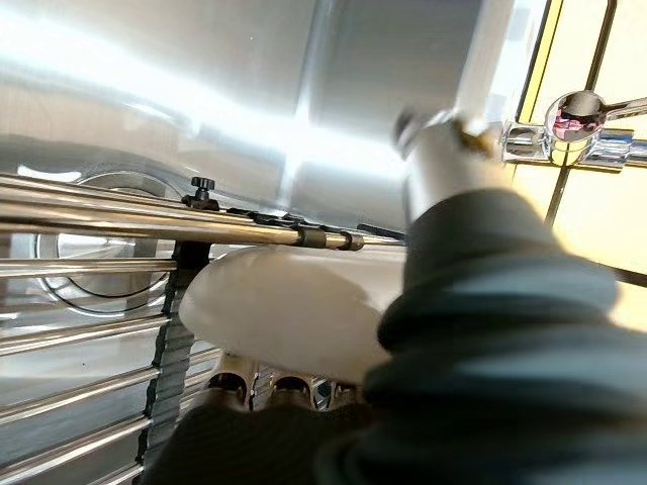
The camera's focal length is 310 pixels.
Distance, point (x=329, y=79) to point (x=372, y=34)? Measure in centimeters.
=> 5.6 centimeters
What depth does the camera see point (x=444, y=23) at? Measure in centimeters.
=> 26.6 centimeters
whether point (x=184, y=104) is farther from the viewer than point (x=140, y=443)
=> yes
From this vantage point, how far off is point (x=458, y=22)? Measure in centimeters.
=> 26.0 centimeters
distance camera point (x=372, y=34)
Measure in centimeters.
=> 29.9 centimeters
